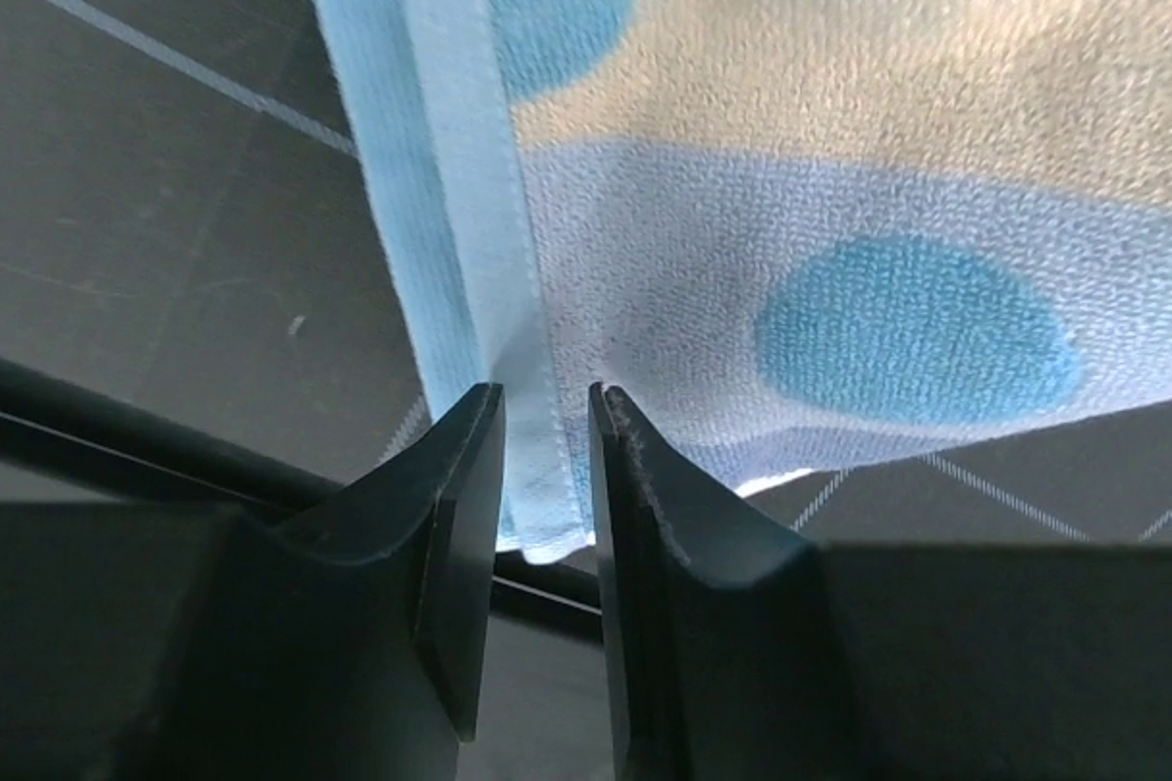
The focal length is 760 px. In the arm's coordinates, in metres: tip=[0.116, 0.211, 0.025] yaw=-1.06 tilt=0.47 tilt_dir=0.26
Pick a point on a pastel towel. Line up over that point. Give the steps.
Pastel towel: pixel (783, 145)
Spot straight below the gripper: (540, 394)
Error right in the picture ~ 0.036 m
Error up in the picture ~ 0.053 m
Picture right, in the arm's axes = (cos(yaw), sin(yaw)) = (cos(-1.06), sin(-1.06)) = (0.489, -0.872)
Picture up, in the arm's axes = (-sin(yaw), cos(yaw)) = (0.872, 0.489)
Move = error right * picture right + error up * picture up = 0.036 * (0.489, -0.872) + 0.053 * (0.872, 0.489) = (0.064, -0.005) m
Goal = tip + move = (0.116, 0.211) + (0.064, -0.005) = (0.180, 0.206) m
Length of the move = sqrt(0.064**2 + (-0.005)**2) = 0.064 m
Already lined up (within 0.02 m)? 0.064 >= 0.02, so no
